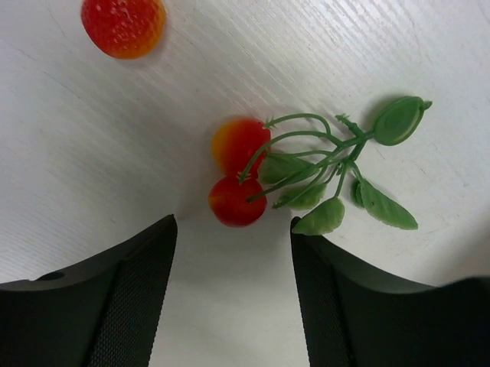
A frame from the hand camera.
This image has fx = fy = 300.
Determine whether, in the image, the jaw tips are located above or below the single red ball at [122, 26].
The jaw tips appear below the single red ball at [122, 26] in the image.
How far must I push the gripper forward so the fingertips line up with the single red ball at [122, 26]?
The single red ball at [122, 26] is 17 mm ahead.
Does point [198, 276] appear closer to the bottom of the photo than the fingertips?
Yes.
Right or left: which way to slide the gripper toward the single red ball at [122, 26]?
I'd say left.
